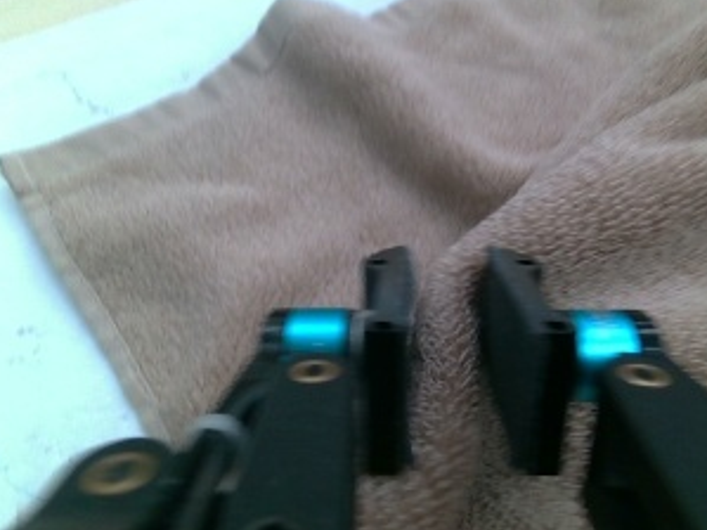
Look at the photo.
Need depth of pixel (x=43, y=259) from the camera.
175 millimeters
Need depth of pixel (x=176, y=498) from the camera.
59 millimeters
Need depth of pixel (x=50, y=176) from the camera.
194 millimeters
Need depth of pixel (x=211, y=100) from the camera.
215 millimeters
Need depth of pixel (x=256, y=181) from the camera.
192 millimeters
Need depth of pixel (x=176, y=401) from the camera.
147 millimeters
